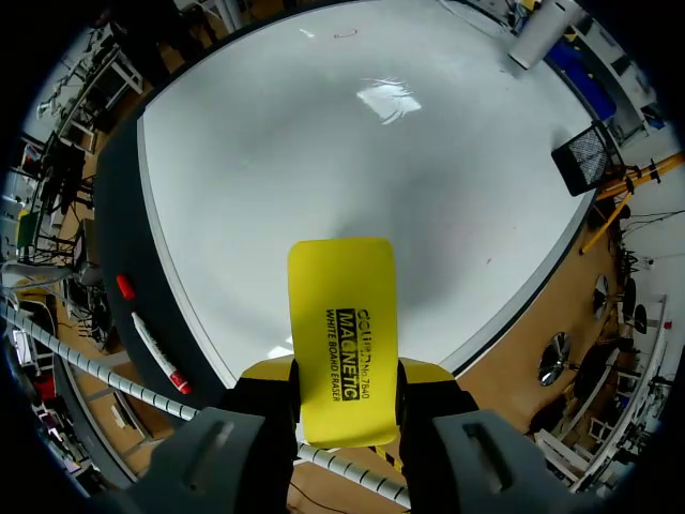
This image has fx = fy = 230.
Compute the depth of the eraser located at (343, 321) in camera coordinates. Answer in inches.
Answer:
3.5 inches
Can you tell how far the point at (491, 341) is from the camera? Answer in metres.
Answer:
0.180 metres
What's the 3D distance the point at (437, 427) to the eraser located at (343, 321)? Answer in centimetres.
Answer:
5.5 centimetres
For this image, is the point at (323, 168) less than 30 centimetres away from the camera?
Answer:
Yes
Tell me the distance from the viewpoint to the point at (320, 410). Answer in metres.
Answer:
0.084 metres
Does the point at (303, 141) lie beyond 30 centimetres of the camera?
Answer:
No
